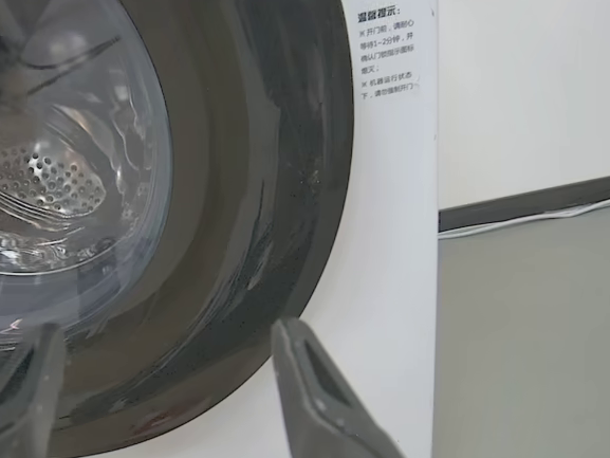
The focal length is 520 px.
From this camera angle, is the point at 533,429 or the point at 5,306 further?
the point at 533,429

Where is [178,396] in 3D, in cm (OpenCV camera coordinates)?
(-8.8, 12.0, 35.7)

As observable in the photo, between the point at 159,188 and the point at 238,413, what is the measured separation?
0.712ft

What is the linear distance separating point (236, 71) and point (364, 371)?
0.24m

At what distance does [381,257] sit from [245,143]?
0.12 m

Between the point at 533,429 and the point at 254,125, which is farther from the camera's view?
the point at 533,429

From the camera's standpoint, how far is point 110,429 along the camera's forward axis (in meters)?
0.36

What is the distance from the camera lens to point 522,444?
1.978 ft

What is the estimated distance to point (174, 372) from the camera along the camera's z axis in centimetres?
34.3

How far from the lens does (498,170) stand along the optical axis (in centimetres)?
78.0

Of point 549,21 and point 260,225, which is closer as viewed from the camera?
point 260,225

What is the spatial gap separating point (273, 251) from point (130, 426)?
0.599 feet

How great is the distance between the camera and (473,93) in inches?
28.26

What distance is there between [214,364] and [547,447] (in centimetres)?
41.6

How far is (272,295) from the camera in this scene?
12.81 inches

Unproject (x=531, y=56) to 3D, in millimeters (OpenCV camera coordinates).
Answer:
(258, -201, 698)

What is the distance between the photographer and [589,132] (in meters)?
0.77

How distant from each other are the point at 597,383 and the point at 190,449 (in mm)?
470

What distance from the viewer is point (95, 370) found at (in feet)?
1.10

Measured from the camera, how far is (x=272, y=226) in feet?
0.98

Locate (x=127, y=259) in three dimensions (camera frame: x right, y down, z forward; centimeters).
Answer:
(-11.2, 2.0, 31.8)
